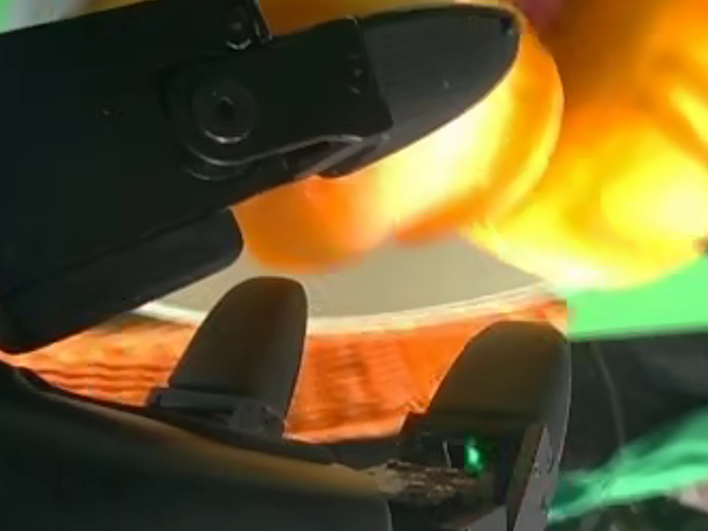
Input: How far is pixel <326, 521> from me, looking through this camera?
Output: 74 millimeters.
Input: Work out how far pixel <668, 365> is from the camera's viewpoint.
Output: 1009 millimeters.
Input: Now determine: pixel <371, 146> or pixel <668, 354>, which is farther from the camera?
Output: Pixel <668, 354>.
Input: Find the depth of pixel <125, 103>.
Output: 77 millimeters.
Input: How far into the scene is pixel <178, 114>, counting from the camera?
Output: 78 millimeters.
